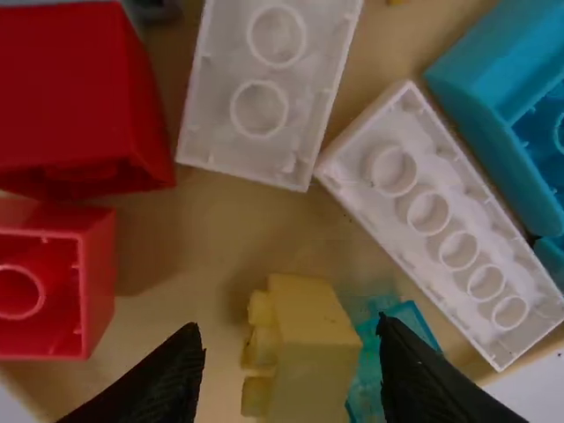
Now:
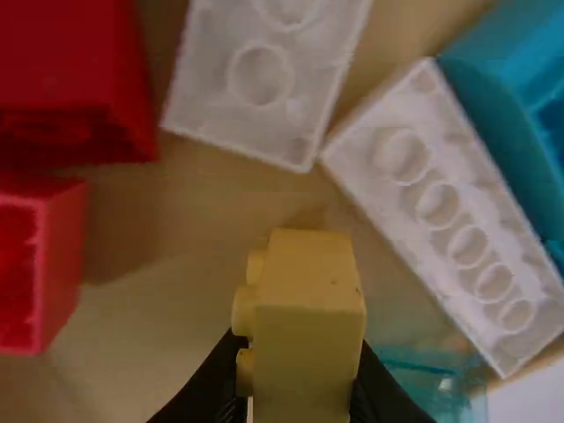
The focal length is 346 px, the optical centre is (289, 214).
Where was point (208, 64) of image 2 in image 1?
[212, 102]
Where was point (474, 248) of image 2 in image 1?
[466, 251]
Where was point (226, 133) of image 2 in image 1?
[230, 160]
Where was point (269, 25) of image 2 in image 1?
[264, 64]
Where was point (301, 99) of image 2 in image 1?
[296, 125]
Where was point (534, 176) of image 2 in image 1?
[520, 184]
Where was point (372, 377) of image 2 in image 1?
on the gripper
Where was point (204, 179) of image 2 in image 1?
[215, 197]
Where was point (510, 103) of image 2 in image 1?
[491, 119]
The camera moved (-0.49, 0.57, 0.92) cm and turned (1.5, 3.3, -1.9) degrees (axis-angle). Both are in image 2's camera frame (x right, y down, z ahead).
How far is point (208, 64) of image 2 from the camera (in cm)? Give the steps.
Match in image 1: (212, 102)
Lens distortion: small
Without the rotation = (212, 102) rotated by (-1.5, -3.3, 1.9) degrees = (195, 108)
Parallax in y = 108 - 64 = 44 px
Pixels from centre = 108 - 214 = -106 px
Depth = (focal length * move down - pixels from centre * move ahead) / parallax = (346 * 0.57 - (-106) * 0.92) / 44 = (197.22 - (-97.52)) / 44 = 294.74 / 44 = 6.7 cm
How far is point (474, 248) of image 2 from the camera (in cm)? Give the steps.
Match in image 1: (466, 251)
Lens distortion: small
Without the rotation = (466, 251) rotated by (-1.5, -3.3, 1.9) degrees = (441, 264)
Parallax in x = 441 - 474 = -33 px
Pixels from centre = 441 - 289 = 152 px
Depth = (focal length * move right - pixels from centre * move ahead) / parallax = (346 * (-0.49) - 152 * 0.92) / (-33) = (-169.54 - 139.84) / (-33) = -309.38 / (-33) = 9.4 cm
